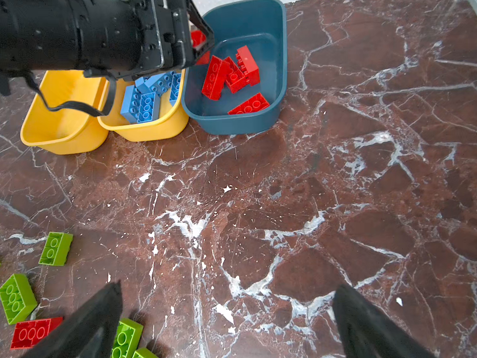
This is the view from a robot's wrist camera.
The red lego @ column 31, row 331 is the destination. Which way should the yellow tub @ column 167, row 126 be pushed: left or right? Left.
Considering only the vertical axis of the image, is the yellow tub @ column 167, row 126 down or up from the red lego @ column 31, row 331? Up.
